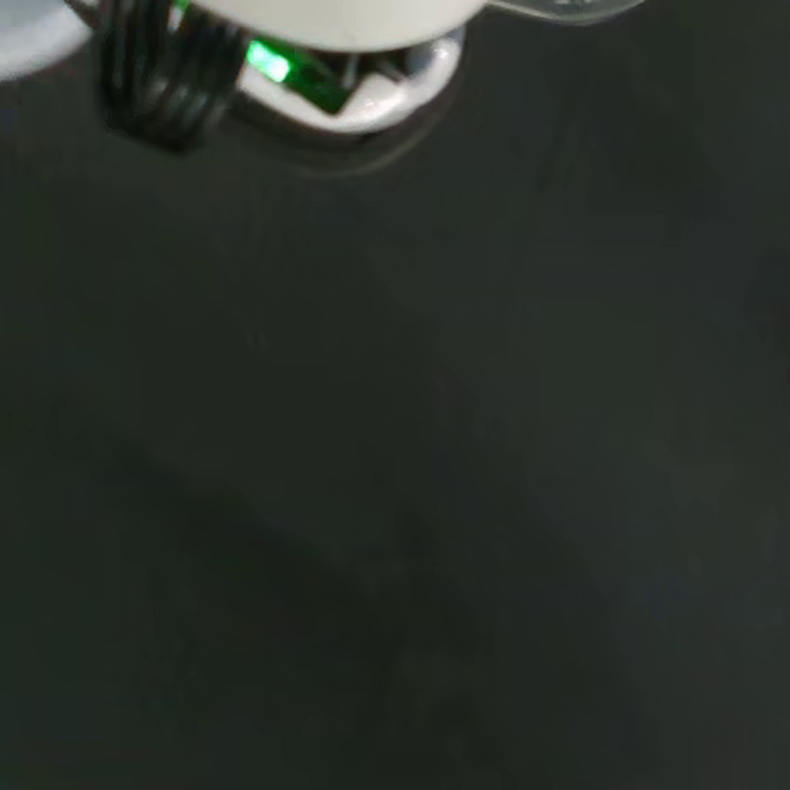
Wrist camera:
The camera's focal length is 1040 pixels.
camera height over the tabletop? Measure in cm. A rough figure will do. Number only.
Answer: 30
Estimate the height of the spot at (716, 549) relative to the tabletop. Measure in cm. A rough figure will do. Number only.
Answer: 0
